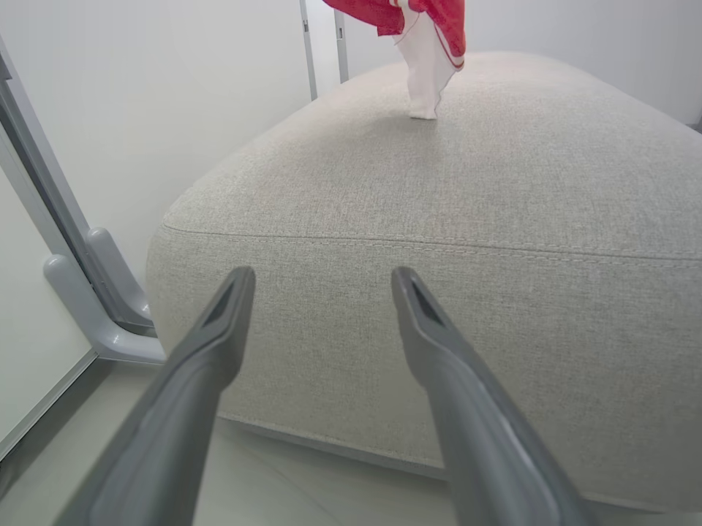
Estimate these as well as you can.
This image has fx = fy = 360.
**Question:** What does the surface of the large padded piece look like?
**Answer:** It has a fine, speckled woven texture with a stitched seam running across it.

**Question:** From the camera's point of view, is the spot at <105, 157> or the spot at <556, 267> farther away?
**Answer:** spot at <105, 157>

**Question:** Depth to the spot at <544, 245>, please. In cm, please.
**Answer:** 22.9

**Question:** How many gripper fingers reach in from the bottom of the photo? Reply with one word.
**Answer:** Two

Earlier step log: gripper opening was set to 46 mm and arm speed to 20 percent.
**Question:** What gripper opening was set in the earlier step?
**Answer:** The gripper opening was set to 46 mm.

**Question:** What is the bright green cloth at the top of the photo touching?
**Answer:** The cloth is red and white, not green; it touches the grey cushioned surface.

